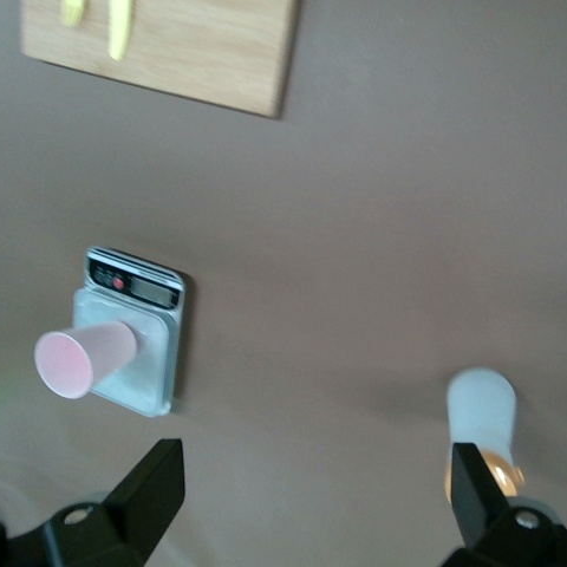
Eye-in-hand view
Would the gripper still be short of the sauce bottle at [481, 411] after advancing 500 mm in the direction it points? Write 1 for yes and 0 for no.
0
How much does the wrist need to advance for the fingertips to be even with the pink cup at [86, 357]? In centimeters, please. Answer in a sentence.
The fingertips would draw level with the pink cup at [86, 357] after a forward move of 31.8 cm.
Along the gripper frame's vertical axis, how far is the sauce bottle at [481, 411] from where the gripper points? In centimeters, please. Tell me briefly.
It's 8.5 cm down in the gripper's frame.
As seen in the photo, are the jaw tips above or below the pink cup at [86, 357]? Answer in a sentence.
In the photo, the jaw tips are below the pink cup at [86, 357].
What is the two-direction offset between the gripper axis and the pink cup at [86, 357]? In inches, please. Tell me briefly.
Move the gripper 10.6 in left and 2.1 in down.
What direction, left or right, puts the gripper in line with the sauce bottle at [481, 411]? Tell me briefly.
The sauce bottle at [481, 411] lies to the gripper's right.
